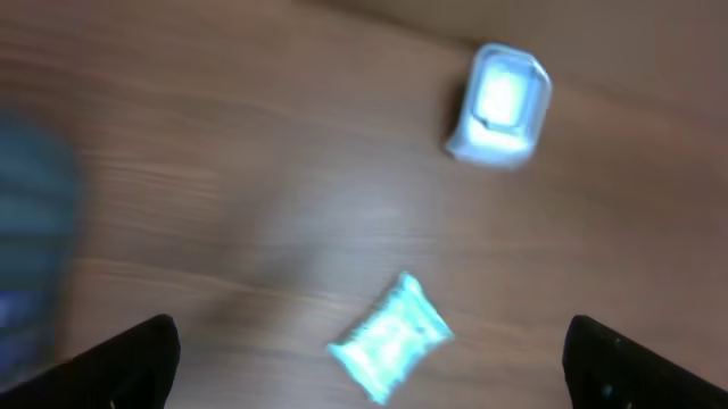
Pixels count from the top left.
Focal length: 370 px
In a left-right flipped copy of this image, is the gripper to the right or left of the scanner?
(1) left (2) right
2
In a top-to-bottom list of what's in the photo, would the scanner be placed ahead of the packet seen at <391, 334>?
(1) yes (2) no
1
